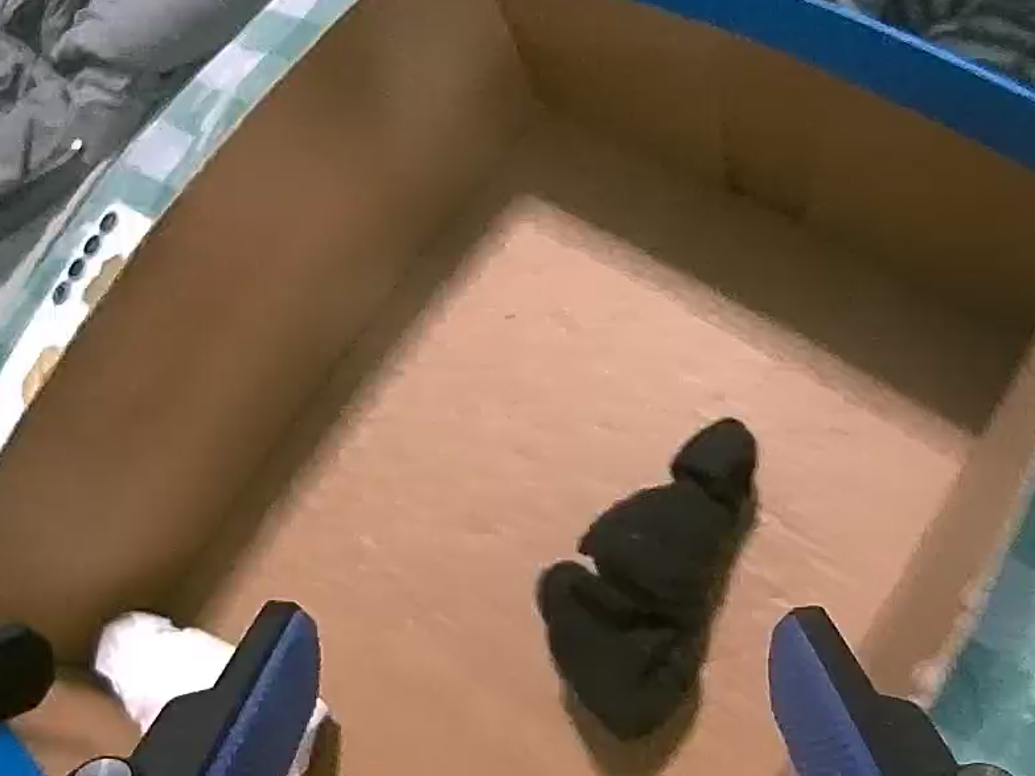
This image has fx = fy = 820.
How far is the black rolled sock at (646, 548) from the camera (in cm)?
23.6
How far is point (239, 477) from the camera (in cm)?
30.2
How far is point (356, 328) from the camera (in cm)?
31.3
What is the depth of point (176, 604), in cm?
29.7
